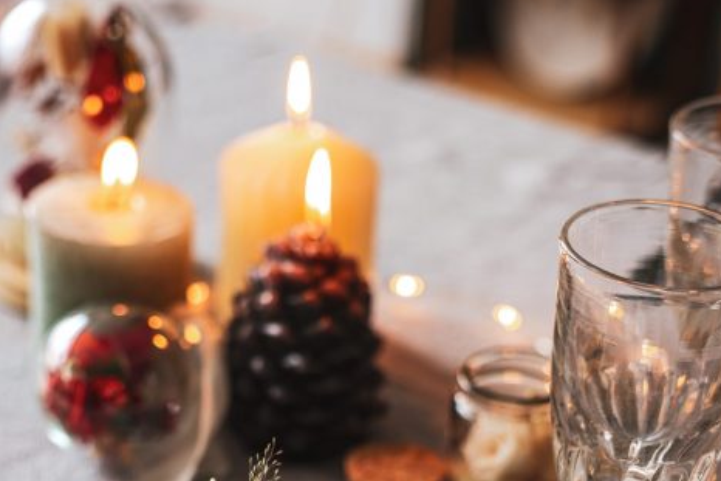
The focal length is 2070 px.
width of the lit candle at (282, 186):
7.1 cm
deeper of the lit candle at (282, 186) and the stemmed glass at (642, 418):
The lit candle
